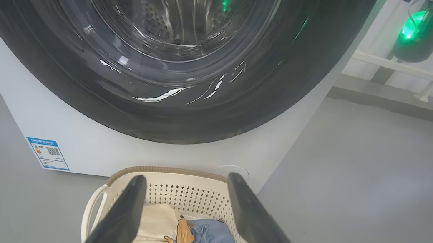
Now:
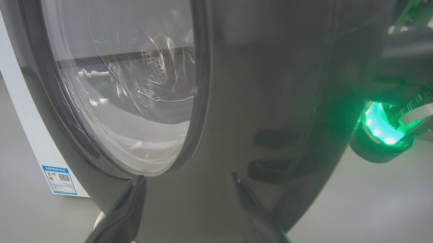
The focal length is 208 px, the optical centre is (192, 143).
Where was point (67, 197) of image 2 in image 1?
[59, 173]
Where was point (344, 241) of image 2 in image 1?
[356, 230]
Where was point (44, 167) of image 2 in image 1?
[29, 139]
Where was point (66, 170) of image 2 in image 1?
[55, 143]
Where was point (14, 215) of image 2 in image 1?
[1, 190]
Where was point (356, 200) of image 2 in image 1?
[370, 186]
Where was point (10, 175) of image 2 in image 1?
out of view
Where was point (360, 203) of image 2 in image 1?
[374, 189]
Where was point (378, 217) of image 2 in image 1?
[392, 205]
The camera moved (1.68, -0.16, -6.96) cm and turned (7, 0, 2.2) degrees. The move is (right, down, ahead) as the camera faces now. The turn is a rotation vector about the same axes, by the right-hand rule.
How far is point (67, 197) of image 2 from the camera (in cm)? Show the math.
Same point in image 1: (59, 173)
Lens distortion: small
With the camera's turn undone = (59, 173) rotated by (-7, 0, -2.2) degrees = (57, 205)
Parallax in x = 57 - 67 = -10 px
Pixels from centre = 57 - 192 = -135 px
Depth = (focal length × move right - pixels from centre × move ahead) / parallax = (208 × 1.68 - (-135) × (-6.96)) / (-10) = (349.44 - 939.6) / (-10) = -590.16 / (-10) = 59.0 cm
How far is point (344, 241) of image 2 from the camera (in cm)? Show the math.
Same point in image 1: (356, 230)
Lens distortion: too large to triangulate
Estimated depth ≈ 59.2 cm
